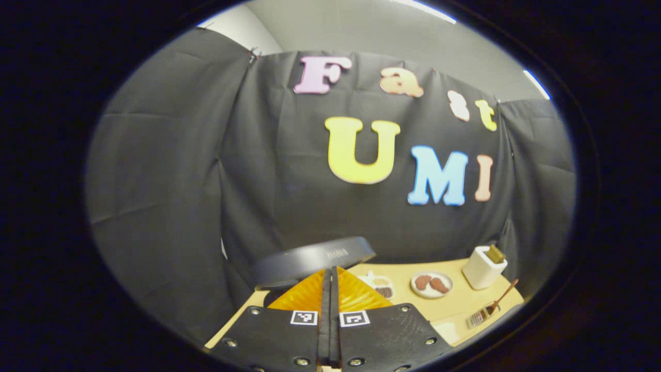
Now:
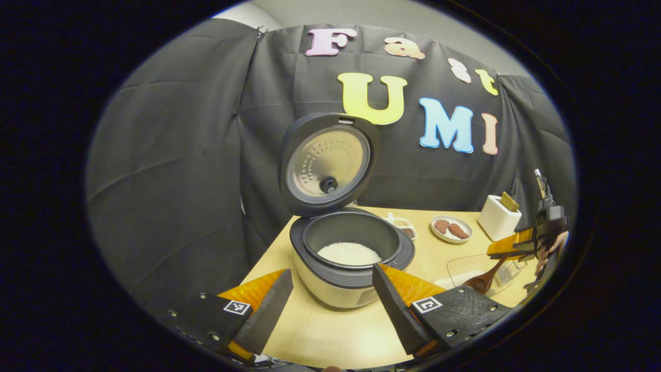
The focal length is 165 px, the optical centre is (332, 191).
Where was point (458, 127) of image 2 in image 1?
[451, 177]
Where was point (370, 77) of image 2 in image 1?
[359, 124]
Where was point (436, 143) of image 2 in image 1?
[425, 199]
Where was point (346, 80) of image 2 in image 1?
[333, 127]
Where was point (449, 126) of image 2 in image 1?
[441, 177]
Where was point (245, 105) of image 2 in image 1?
[227, 149]
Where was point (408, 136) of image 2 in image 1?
[396, 191]
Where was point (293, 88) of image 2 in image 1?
[276, 134]
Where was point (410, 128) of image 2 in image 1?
[399, 182]
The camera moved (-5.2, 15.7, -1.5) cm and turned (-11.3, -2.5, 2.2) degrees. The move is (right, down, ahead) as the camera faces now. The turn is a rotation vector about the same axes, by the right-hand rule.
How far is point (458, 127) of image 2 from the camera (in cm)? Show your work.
In image 1: (451, 177)
Lens distortion: too large to triangulate
Estimated depth ≈ 63.6 cm
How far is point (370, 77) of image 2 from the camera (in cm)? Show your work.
In image 1: (359, 124)
Lens distortion: too large to triangulate
Estimated depth ≈ 60.9 cm
